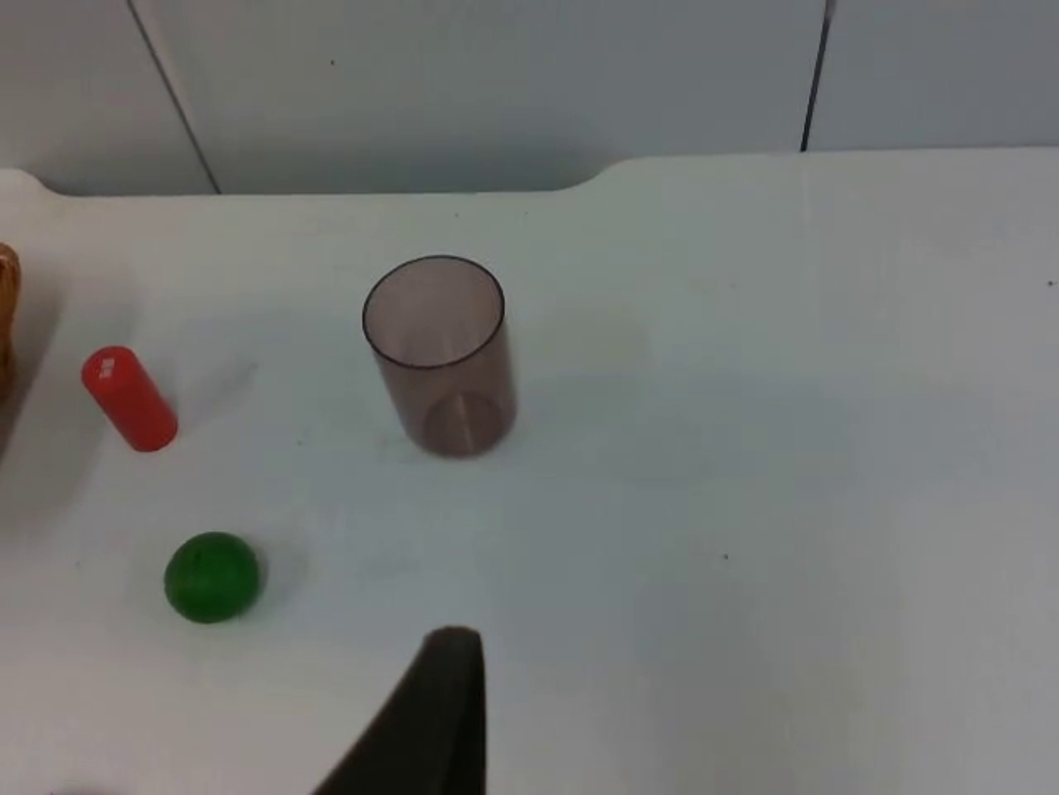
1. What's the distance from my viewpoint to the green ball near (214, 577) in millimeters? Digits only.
487
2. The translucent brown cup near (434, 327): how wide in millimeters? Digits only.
62
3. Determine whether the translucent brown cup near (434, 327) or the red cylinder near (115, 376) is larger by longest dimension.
translucent brown cup
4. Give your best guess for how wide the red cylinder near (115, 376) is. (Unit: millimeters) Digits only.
28
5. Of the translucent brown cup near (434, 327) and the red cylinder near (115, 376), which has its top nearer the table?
red cylinder
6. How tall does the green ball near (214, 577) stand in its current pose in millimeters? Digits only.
40
